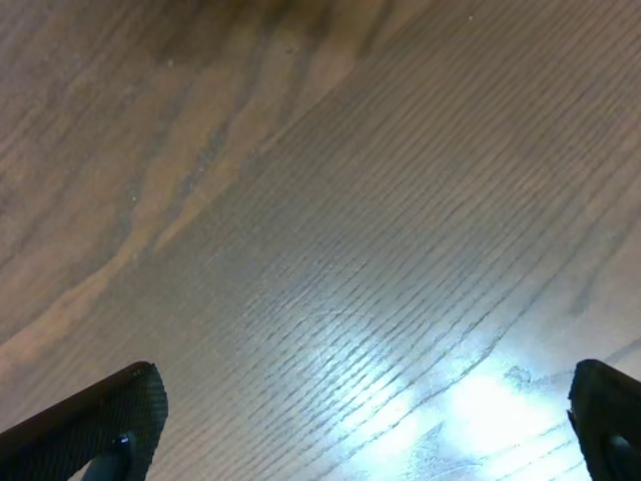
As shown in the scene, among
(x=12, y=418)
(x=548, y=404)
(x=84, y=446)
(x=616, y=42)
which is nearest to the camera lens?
(x=84, y=446)

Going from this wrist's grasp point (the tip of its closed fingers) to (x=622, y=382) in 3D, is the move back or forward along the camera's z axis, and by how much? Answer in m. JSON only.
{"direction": "back", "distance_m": 0.021}

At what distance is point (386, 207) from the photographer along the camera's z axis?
0.728 feet

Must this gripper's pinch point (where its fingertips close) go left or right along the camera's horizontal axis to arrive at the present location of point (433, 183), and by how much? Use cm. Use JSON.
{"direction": "right", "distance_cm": 4.9}

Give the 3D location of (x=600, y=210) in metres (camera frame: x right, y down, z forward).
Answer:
(0.147, -0.016, 0.215)

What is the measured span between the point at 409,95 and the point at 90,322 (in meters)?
0.208

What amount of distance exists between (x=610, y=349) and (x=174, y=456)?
0.857ft

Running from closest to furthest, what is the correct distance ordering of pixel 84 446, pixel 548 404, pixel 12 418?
1. pixel 84 446
2. pixel 548 404
3. pixel 12 418

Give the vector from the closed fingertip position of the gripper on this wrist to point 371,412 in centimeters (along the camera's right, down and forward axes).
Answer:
(2.2, 6.5, 15.5)

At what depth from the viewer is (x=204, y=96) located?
0.707ft

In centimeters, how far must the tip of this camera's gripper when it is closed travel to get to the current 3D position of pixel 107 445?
4.8

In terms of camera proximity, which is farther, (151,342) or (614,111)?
(151,342)

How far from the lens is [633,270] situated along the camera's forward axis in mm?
221

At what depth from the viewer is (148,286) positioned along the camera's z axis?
24.0 cm

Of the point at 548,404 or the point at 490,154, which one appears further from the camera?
the point at 548,404

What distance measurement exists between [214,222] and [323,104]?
82 millimetres

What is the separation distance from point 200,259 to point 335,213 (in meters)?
0.075

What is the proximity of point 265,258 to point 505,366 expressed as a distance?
14.8 cm

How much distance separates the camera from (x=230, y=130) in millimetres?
218

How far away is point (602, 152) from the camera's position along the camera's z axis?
208mm

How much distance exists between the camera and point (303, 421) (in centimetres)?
25.3

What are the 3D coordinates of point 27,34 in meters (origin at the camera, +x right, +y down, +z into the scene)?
(-0.137, -0.097, 0.215)

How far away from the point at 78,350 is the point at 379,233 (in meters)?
0.179

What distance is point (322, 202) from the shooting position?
223 mm

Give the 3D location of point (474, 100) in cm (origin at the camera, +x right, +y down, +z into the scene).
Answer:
(7.6, -6.9, 20.7)

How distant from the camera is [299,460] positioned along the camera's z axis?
0.850 ft

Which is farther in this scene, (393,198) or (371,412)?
(371,412)
